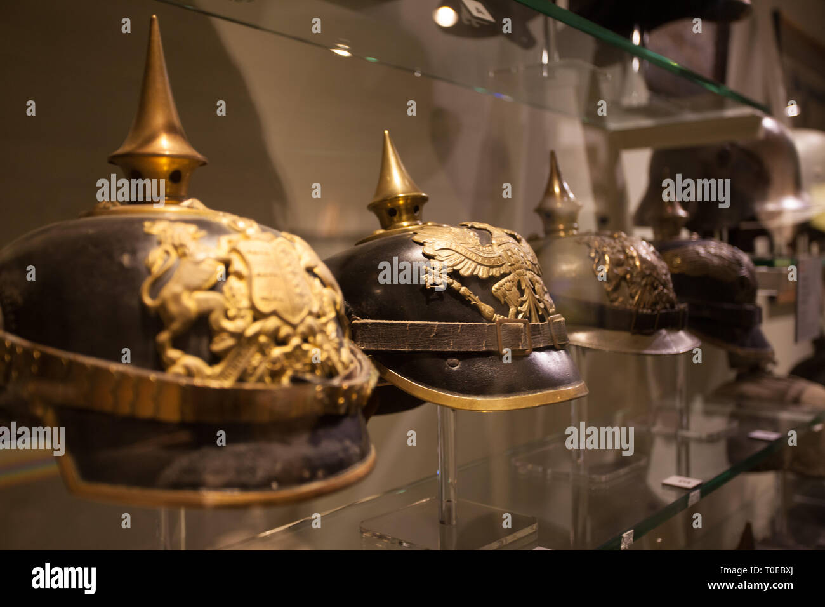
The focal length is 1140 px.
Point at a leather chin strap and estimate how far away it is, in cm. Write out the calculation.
Pixel: (461, 335)
Edges: (353, 335), (566, 335)
Span in pixels = 566 - 353 = 213 px
True span: about 18.7 cm
Distance = focal length * true span / span in pixels = 1140 * 18.7 / 213 = 100.1 cm
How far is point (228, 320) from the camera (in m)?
0.813
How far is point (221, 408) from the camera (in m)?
0.801
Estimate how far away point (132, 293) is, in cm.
81.4
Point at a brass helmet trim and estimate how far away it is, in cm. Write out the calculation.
Pixel: (206, 494)
Edges: (70, 489), (374, 465)
Span in pixels = sqrt((374 - 70)^2 + (489 - 465)^2) = 305 px
True span: about 21.1 cm
Distance = focal length * true span / span in pixels = 1140 * 21.1 / 305 = 78.9 cm
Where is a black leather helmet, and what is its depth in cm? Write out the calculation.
Pixel: (453, 306)
Edges: (369, 207), (560, 400)
Span in pixels = sqrt((560 - 369)^2 + (400 - 207)^2) = 272 px
True span: about 24.1 cm
Distance = focal length * true span / span in pixels = 1140 * 24.1 / 272 = 101.0 cm
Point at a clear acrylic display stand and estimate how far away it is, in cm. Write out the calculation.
Pixel: (448, 513)
Edges: (362, 521), (534, 518)
Span in pixels = sqrt((534 - 362)^2 + (521 - 518)^2) = 172 px
True span: about 16.6 cm
Distance = focal length * true span / span in pixels = 1140 * 16.6 / 172 = 110.0 cm
